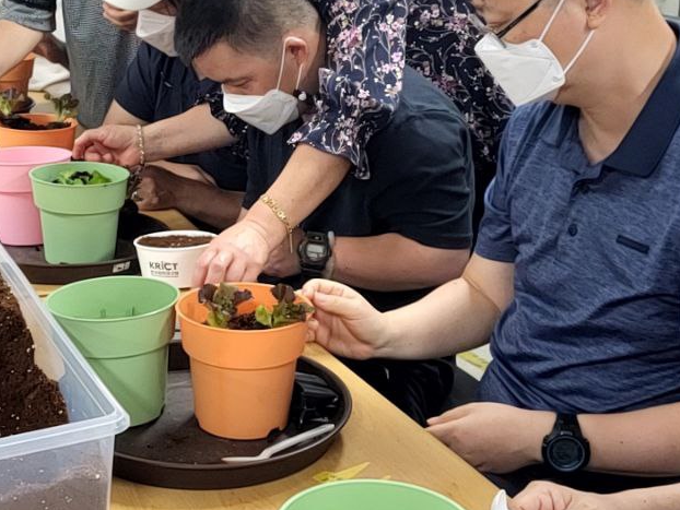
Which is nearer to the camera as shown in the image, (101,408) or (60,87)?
(101,408)

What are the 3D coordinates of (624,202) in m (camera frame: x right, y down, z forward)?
(0.33, -0.06, 1.38)

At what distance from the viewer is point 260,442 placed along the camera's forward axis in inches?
49.6

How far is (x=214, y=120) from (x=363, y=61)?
59cm

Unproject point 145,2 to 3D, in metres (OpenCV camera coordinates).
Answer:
(-0.36, -0.47, 2.06)

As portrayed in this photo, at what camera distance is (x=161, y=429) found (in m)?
1.29

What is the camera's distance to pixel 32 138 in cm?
200

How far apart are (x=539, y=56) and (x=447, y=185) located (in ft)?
1.57

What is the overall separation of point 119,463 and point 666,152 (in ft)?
2.31

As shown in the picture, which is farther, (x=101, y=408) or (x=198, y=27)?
(x=198, y=27)

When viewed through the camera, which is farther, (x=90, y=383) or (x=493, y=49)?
(x=493, y=49)

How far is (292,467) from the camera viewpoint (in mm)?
1217

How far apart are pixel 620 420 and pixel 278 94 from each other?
73cm

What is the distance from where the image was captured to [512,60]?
1378 millimetres

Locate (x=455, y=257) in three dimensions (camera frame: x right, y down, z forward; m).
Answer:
(0.18, 0.00, 1.84)

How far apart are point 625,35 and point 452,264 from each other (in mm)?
589

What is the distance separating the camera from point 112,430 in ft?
3.40

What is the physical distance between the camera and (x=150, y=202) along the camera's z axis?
212 centimetres

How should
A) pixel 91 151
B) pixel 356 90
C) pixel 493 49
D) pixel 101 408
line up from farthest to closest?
pixel 91 151 > pixel 356 90 > pixel 493 49 > pixel 101 408

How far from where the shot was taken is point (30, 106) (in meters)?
2.26

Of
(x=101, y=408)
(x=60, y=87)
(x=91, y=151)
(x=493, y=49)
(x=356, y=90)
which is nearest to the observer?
(x=101, y=408)

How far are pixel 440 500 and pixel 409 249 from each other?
2.88 feet

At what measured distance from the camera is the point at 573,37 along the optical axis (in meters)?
1.33
